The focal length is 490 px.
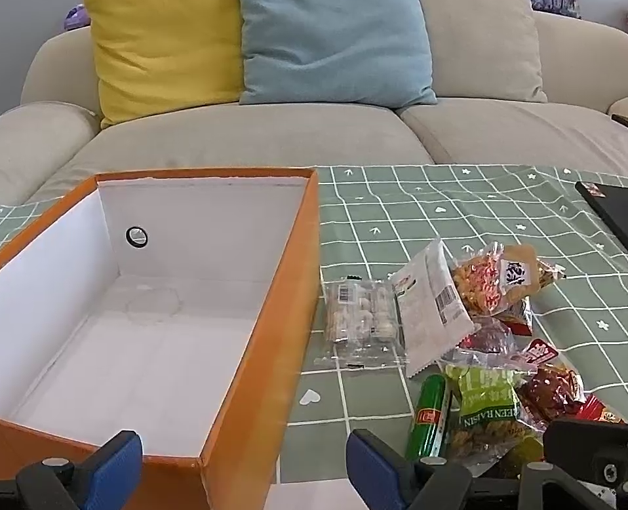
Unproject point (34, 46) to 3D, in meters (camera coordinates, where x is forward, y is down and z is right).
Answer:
(1.287, -0.707, -0.856)

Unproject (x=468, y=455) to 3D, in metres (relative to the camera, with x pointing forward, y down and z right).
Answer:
(0.278, 0.121, 0.100)

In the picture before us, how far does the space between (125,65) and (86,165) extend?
39.8cm

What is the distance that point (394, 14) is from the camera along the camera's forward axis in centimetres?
103.3

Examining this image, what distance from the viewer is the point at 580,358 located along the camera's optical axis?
361 millimetres

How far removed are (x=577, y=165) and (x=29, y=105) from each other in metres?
1.279

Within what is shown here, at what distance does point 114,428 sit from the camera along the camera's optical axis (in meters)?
0.304

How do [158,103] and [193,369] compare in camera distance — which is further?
[158,103]

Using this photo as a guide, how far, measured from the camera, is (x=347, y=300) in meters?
0.409

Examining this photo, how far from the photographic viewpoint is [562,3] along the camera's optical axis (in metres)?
1.267

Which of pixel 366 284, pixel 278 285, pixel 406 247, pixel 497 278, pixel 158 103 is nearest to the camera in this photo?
pixel 278 285

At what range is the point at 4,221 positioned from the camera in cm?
64.2

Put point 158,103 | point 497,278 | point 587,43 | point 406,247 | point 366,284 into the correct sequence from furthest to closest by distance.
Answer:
point 587,43 → point 158,103 → point 406,247 → point 366,284 → point 497,278

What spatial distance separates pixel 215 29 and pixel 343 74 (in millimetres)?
326

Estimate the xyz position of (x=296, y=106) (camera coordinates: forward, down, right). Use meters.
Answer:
(1.032, -0.323, -0.031)

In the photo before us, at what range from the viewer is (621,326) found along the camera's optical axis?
0.398 m

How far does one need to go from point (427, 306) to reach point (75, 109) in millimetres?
1100

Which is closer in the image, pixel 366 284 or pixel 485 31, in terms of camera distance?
pixel 366 284

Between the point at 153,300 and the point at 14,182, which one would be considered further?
the point at 14,182

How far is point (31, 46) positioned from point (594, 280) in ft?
5.271

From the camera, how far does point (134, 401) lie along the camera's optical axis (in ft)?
1.076

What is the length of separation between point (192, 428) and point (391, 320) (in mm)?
179

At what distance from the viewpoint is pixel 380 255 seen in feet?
1.662
